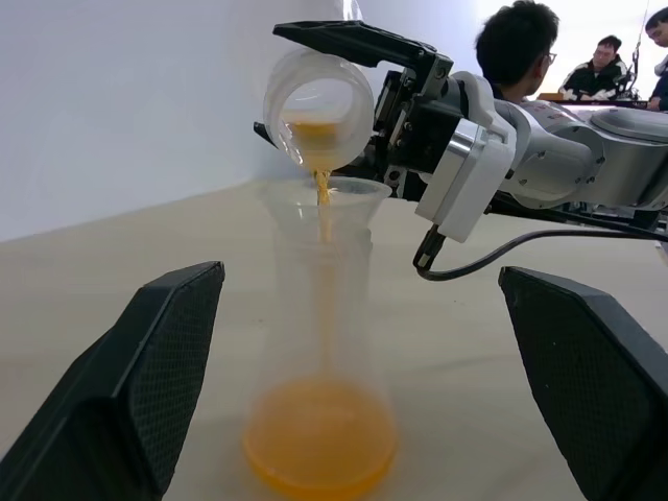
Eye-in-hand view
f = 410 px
Which lies at the greater depth: point <602, 157> or point <243, 172>?
[A] point <602, 157>
[B] point <243, 172>
B
Which lies at the greater depth: point <151, 408> or point <400, 435>?
[A] point <151, 408>
[B] point <400, 435>
B
Which lies at the greater depth: point <577, 384> or point <506, 283>?
[A] point <506, 283>
[B] point <577, 384>
A
Can you measure point <151, 408> to point <637, 365>?
[A] 2in
[B] 3in
B
Point <637, 365> — depth? Roughly is fine.
2in.
